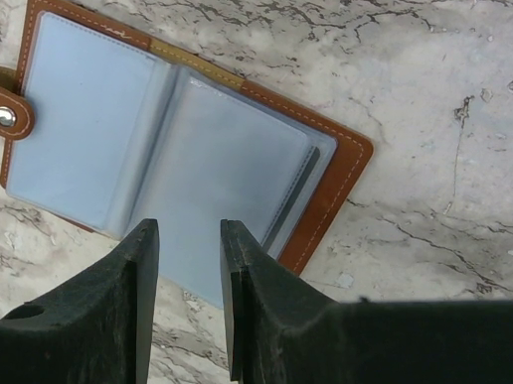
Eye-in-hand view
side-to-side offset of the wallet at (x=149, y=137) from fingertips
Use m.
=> Best guess: 0.019 meters left.
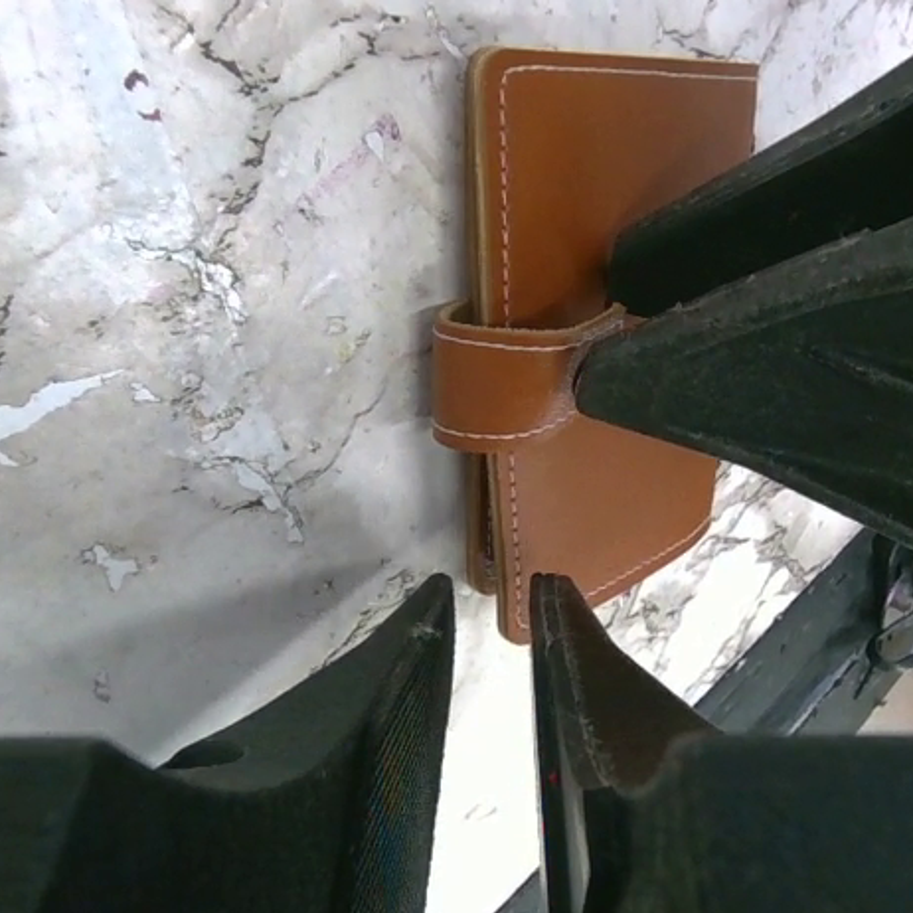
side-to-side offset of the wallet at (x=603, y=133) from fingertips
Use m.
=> Best guess: 0.020 meters right.
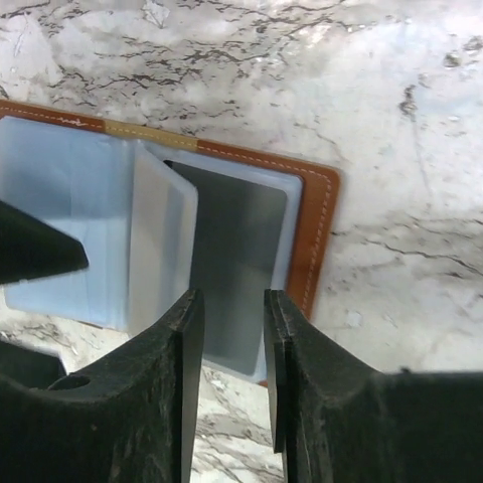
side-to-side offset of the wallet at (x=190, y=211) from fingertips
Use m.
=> Best guess: 0.018 meters left.
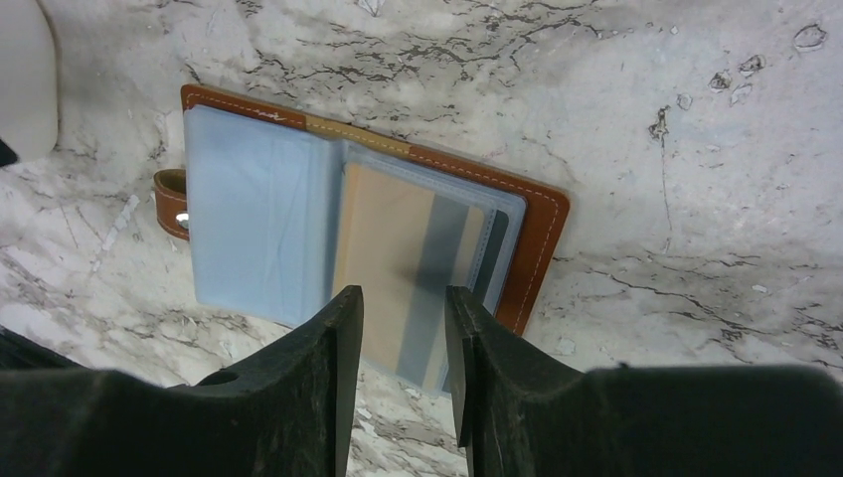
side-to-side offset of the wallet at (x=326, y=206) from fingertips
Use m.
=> Best guess: 0.031 meters left.
